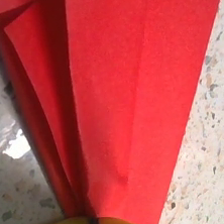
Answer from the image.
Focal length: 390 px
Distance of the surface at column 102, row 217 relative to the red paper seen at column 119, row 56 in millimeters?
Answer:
Around 36 mm, point to point.
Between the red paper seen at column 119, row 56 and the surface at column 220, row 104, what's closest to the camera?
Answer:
The red paper seen at column 119, row 56 is closest.
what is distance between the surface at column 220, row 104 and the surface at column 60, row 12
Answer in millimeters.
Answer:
~75 mm
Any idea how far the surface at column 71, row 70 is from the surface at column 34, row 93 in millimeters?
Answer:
8 mm
